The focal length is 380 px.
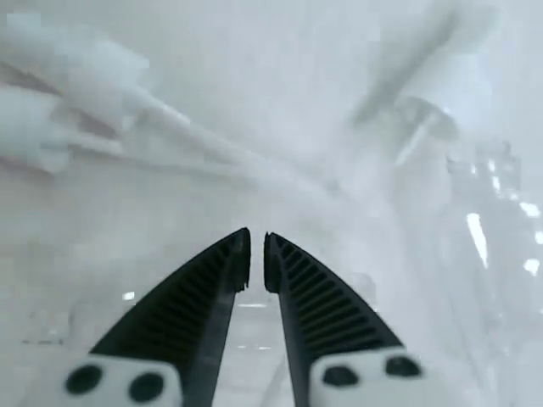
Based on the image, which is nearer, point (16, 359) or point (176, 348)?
point (176, 348)

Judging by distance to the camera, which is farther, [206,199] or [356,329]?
[206,199]

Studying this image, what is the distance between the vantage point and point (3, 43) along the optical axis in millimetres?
131

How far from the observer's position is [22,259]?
153mm

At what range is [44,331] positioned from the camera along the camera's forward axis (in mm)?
161

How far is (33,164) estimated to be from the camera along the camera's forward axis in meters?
0.143

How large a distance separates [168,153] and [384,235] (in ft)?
0.323

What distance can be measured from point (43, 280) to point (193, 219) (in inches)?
2.57

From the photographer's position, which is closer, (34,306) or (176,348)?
(176,348)

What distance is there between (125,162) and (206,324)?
0.084 meters

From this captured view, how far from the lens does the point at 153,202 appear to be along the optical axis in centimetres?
15.5

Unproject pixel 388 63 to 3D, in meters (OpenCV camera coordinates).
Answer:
(0.044, -0.056, 0.153)

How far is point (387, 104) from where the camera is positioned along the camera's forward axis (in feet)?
0.515

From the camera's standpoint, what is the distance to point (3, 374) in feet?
0.533

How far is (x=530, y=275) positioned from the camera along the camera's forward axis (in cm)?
17.8

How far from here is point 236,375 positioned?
0.175 m

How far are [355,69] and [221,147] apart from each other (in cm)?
6.2

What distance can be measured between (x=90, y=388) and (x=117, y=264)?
0.094 m

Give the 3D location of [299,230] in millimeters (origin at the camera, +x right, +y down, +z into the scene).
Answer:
(9, 12, 165)

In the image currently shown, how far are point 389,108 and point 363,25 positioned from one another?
3.3cm

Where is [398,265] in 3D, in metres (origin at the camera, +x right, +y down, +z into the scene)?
(0.054, 0.028, 0.173)
